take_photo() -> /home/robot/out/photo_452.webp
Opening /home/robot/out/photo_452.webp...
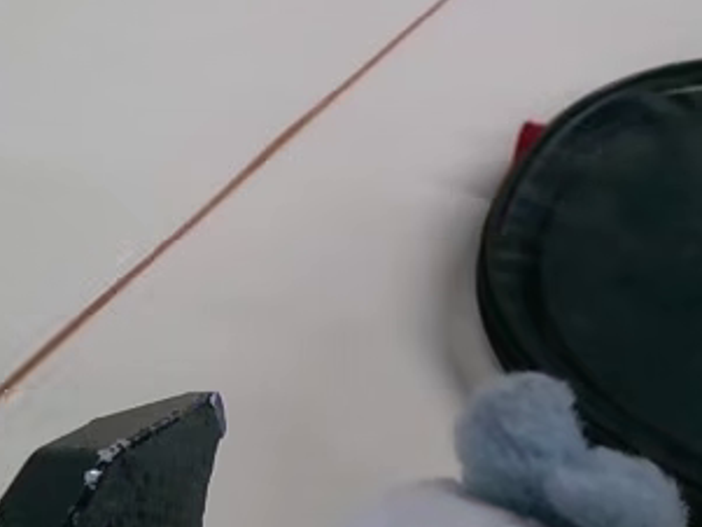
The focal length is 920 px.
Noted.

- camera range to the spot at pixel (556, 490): 11.5 cm
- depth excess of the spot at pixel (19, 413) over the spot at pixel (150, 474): 14.1 cm
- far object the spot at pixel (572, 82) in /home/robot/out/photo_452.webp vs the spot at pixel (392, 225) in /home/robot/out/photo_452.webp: the spot at pixel (572, 82) in /home/robot/out/photo_452.webp
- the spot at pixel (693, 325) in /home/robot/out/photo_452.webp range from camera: 22.4 cm
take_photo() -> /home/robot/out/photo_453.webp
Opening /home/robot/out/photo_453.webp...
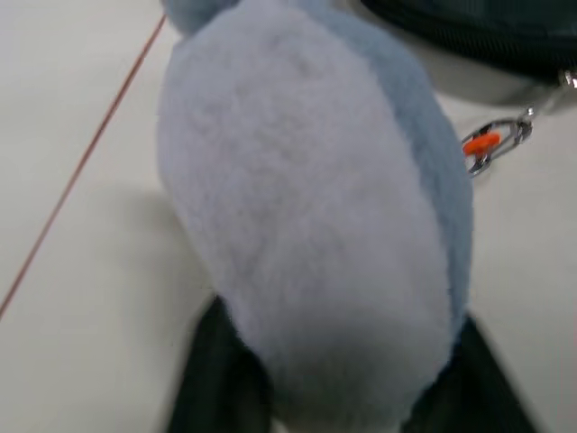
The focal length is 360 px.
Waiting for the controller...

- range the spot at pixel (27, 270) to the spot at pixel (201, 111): 12.1 cm
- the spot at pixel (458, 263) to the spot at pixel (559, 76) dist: 9.6 cm
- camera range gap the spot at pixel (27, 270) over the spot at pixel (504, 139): 2.6 cm
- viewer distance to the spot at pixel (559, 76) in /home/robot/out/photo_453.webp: 11.2 cm
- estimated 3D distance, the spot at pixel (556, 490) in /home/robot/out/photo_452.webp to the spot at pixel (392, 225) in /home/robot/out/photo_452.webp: 15.7 cm
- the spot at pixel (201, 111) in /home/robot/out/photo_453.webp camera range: 6.1 cm
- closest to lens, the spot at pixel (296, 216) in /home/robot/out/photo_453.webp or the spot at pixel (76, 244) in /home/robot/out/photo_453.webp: the spot at pixel (296, 216) in /home/robot/out/photo_453.webp
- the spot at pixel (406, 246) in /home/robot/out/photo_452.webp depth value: 25.9 cm
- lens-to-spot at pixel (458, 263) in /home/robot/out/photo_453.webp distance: 5.7 cm
